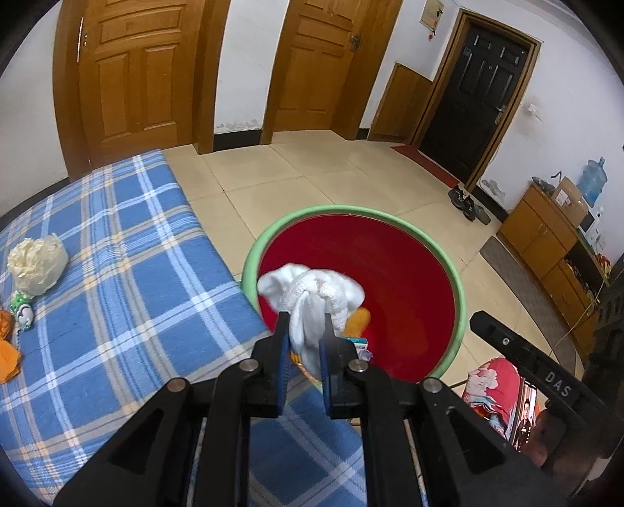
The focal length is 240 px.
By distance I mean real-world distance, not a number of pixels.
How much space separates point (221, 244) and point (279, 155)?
0.885 m

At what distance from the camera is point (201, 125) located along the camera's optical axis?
1.195 meters

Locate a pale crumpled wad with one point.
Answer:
(37, 263)

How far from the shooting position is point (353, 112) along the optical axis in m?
1.847

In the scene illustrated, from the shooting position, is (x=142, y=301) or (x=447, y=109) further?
(x=447, y=109)

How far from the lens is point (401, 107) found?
6.566 ft

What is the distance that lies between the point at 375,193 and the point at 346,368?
1.523m

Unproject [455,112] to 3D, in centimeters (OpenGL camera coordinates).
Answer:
(162.4, 161.5, -193.3)

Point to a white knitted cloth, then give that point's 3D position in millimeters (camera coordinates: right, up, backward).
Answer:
(310, 292), at (1, -18, -124)

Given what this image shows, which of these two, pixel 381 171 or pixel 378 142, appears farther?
pixel 378 142

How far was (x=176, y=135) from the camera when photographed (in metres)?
1.300

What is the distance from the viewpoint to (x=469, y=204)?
5.213 feet

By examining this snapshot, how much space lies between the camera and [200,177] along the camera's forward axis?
1190 mm

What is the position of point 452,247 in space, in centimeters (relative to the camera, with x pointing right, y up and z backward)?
(88.9, 6.6, -129.3)

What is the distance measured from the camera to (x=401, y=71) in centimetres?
160.0

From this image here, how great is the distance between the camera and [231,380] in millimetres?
66

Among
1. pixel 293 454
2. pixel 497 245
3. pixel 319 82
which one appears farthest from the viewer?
pixel 319 82

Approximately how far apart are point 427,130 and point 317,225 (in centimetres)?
285.6

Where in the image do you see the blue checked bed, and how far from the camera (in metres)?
[129, 296], 0.144 metres

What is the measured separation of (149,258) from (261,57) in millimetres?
1494
